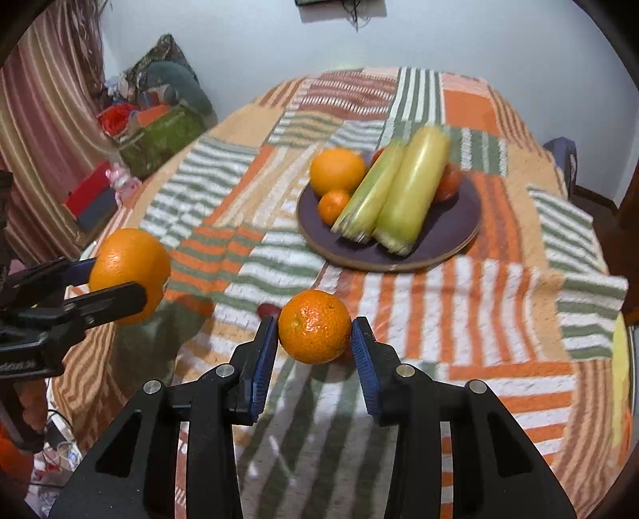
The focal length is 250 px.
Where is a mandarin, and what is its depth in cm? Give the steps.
Position in the image: (315, 327)
Endpoints: (315, 289), (315, 364)
Apparent size = 364 - 289 = 75 px
True size: about 3.6 cm
Distance = focal length * true size / apparent size = 250 * 3.6 / 75 = 12.0 cm
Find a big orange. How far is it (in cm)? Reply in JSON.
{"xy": [130, 275], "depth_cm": 11.4}
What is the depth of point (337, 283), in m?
0.197
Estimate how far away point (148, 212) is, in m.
0.317
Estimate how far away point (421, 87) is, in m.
0.396
